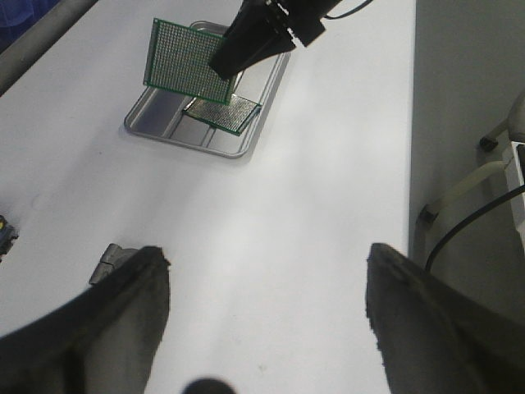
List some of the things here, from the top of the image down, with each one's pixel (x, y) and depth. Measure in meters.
- metal tray: [157, 114], 0.479 m
- gray metal part: [114, 257], 0.354 m
- black office chair: [432, 338], 0.079 m
- black office chair: [106, 340], 0.076 m

